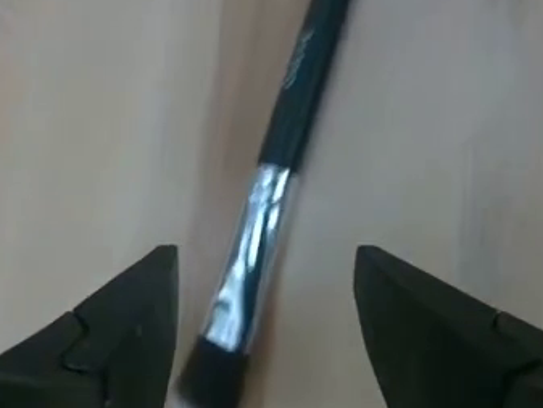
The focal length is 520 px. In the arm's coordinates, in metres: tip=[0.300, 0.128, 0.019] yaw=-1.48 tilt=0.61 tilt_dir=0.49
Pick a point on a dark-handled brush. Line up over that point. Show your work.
Dark-handled brush: pixel (271, 176)
Spot straight below the gripper: (291, 275)
Offset right in the image ≈ -0.005 m
Offset up in the image ≈ 0.027 m
Image right, in the arm's axes = (cos(yaw), sin(yaw)) = (cos(-1.48), sin(-1.48)) = (0.091, -0.996)
Image up, in the arm's axes = (-sin(yaw), cos(yaw)) = (0.996, 0.091)
Move = offset right · image right + offset up · image up = -0.005 · (0.091, -0.996) + 0.027 · (0.996, 0.091) = (0.026, 0.007) m
Goal = tip + move = (0.300, 0.128) + (0.026, 0.007) = (0.326, 0.135) m
Length of the move = √(0.026² + 0.007²) = 0.027 m
Lined up to begin with (within 0.02 m)? 0.027 ≥ 0.02, so no
